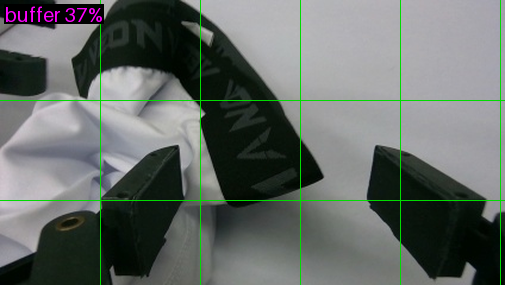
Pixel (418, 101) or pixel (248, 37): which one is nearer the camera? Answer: Pixel (418, 101)
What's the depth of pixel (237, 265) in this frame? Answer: 12.9 centimeters
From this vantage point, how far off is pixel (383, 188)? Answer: 8.8 centimeters
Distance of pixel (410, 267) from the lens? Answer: 11.8 centimeters
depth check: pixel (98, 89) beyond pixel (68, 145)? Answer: Yes
